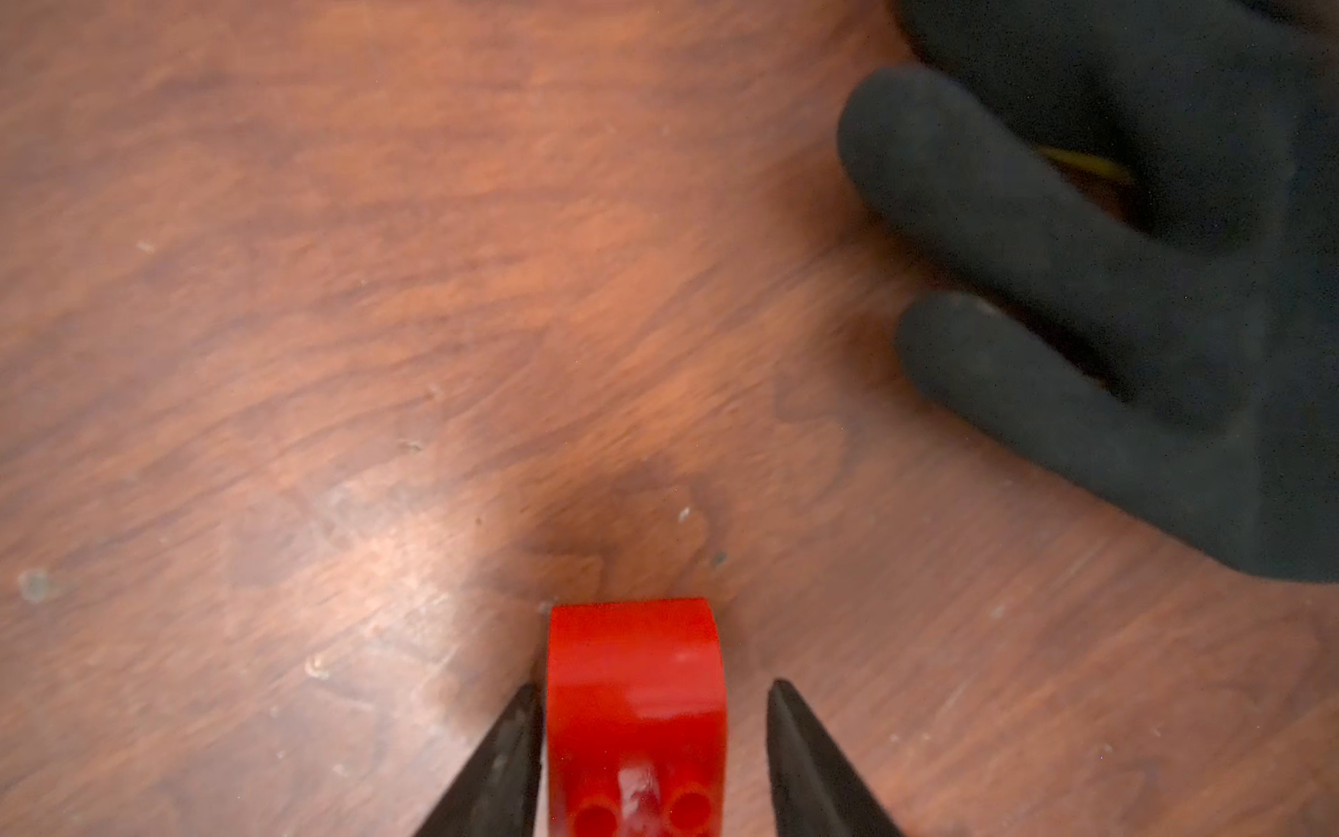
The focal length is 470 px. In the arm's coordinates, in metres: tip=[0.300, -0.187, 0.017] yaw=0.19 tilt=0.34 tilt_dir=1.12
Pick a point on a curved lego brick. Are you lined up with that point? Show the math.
Curved lego brick: pixel (630, 653)
Where the gripper would land: (659, 697)
Offset right in the image ≈ -0.007 m
Offset up in the image ≈ 0.017 m
Image right, in the arm's axes = (cos(yaw), sin(yaw)) = (cos(0.19), sin(0.19)) = (0.982, 0.189)
Image up, in the arm's axes = (-sin(yaw), cos(yaw)) = (-0.189, 0.982)
Move = offset right × image right + offset up × image up = -0.007 × (0.982, 0.189) + 0.017 × (-0.189, 0.982) = (-0.010, 0.015) m
New position = tip + move = (0.300, -0.187) + (-0.010, 0.015) = (0.290, -0.172) m
Distance to move = √((-0.010)² + 0.015²) = 0.018 m
Lined up (within 0.02 m)? 0.018 < 0.02, so yes
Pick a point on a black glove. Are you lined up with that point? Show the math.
Black glove: pixel (1123, 289)
Where the gripper would land: (659, 697)
Offset right in the image ≈ 0.075 m
Offset up in the image ≈ 0.074 m
Image right, in the arm's axes = (cos(yaw), sin(yaw)) = (cos(0.19), sin(0.19)) = (0.982, 0.189)
Image up, in the arm's axes = (-sin(yaw), cos(yaw)) = (-0.189, 0.982)
Move = offset right × image right + offset up × image up = 0.075 × (0.982, 0.189) + 0.074 × (-0.189, 0.982) = (0.060, 0.087) m
New position = tip + move = (0.300, -0.187) + (0.060, 0.087) = (0.360, -0.100) m
Distance to move = √(0.060² + 0.087²) = 0.106 m
Lined up (within 0.02 m)? 0.106 ≥ 0.02, so no
